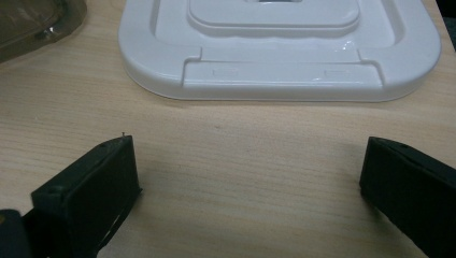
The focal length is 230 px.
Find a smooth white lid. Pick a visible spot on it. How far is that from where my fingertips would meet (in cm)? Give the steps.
Where the fingertips would meet: pixel (246, 142), depth ≈ 11.2 cm
Smooth white lid: pixel (280, 59), depth ≈ 11.6 cm
Forward = object depth − fingertip depth = 11.6 − 11.2 = 0.4 cm
Right of the fingertips ≈ 1.7 cm
Down from the fingertips ≈ -4.1 cm
Straight-line distance = √(forward² + right² + down²) = √(0.4² + 1.7² + (-4.1)²) = 4.5 cm
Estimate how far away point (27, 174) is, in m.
0.098
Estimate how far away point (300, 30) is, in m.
0.124
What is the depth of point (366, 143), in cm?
10.5
